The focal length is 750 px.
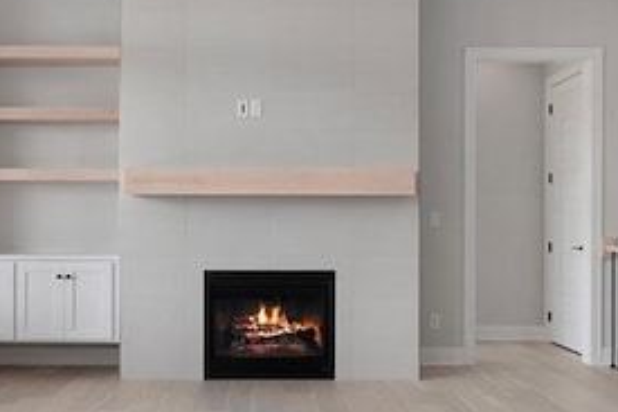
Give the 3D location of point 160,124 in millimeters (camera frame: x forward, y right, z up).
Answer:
(5202, -1040, 561)

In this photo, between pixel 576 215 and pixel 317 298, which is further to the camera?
pixel 576 215

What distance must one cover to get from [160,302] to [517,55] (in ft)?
10.9

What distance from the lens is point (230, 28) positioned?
5253 mm

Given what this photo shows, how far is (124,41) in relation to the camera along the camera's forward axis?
519 centimetres

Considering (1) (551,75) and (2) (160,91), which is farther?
(1) (551,75)

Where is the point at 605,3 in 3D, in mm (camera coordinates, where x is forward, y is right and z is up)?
(6012, 2281, 1557)

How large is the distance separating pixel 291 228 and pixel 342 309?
0.67 meters

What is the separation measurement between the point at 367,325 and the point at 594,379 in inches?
64.6

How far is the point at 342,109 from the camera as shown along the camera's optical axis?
5289mm

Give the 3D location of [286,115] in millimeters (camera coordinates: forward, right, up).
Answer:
(5268, -165, 624)

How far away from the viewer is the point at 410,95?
17.5 feet

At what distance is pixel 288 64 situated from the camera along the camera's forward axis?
5.28 m

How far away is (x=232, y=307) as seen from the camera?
5257mm

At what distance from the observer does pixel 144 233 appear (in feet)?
16.9

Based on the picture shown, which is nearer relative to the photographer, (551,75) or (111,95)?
(111,95)

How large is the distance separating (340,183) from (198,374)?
64.5 inches

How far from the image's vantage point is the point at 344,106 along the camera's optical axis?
5287 mm

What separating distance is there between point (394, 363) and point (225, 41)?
99.5 inches

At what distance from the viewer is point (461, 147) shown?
584 cm

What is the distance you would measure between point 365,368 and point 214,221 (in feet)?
4.79
